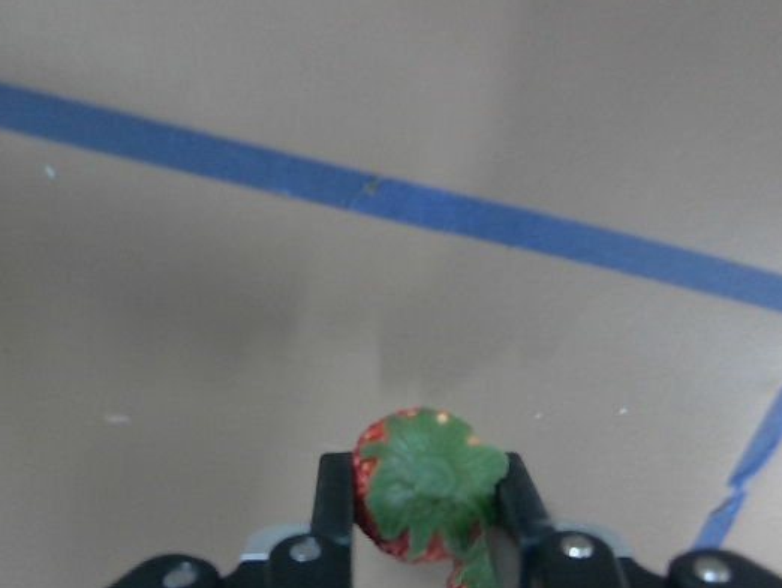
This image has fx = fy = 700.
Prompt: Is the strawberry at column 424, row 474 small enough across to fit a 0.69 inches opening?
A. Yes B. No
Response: B

